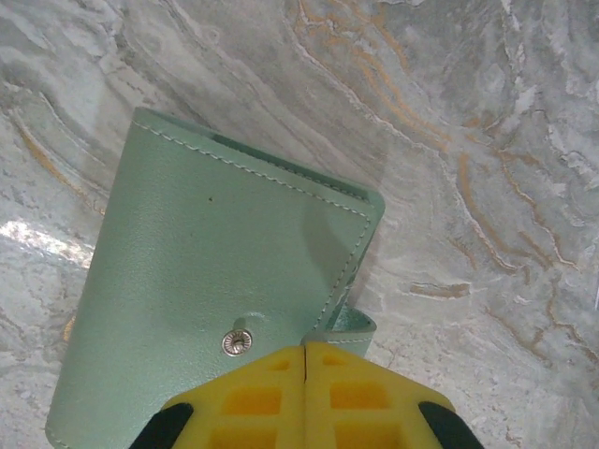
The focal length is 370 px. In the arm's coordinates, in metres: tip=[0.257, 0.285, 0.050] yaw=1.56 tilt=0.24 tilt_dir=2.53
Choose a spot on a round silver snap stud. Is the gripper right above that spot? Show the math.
Round silver snap stud: pixel (236, 340)
Going straight down, the gripper lands at: (298, 336)
Offset right in the image ≈ -0.018 m
Offset up in the image ≈ 0.000 m
Image right, in the arm's axes = (cos(yaw), sin(yaw)) = (cos(1.56), sin(1.56)) = (0.011, 1.000)
Image up, in the arm's axes = (-sin(yaw), cos(yaw)) = (-1.000, 0.011)
Move = offset right × image right + offset up × image up = -0.018 × (0.011, 1.000) + 0.000 × (-1.000, 0.011) = (0.000, -0.018) m
Target = tip + move = (0.257, 0.285) + (0.000, -0.018) = (0.257, 0.267) m
Length of the move = √(0.000² + (-0.018)²) = 0.018 m
Lined up (within 0.02 m)? 0.018 < 0.02, so yes
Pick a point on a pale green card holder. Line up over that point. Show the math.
Pale green card holder: pixel (226, 236)
Going straight down, the gripper lands at: (298, 336)
Offset right in the image ≈ -0.018 m
Offset up in the image ≈ 0.031 m
Image right, in the arm's axes = (cos(yaw), sin(yaw)) = (cos(1.56), sin(1.56)) = (0.011, 1.000)
Image up, in the arm's axes = (-sin(yaw), cos(yaw)) = (-1.000, 0.011)
Move = offset right × image right + offset up × image up = -0.018 × (0.011, 1.000) + 0.031 × (-1.000, 0.011) = (-0.031, -0.018) m
Target = tip + move = (0.257, 0.285) + (-0.031, -0.018) = (0.226, 0.267) m
Length of the move = √((-0.031)² + (-0.018)²) = 0.036 m
Lined up already (within 0.02 m)? 0.036 ≥ 0.02, so no
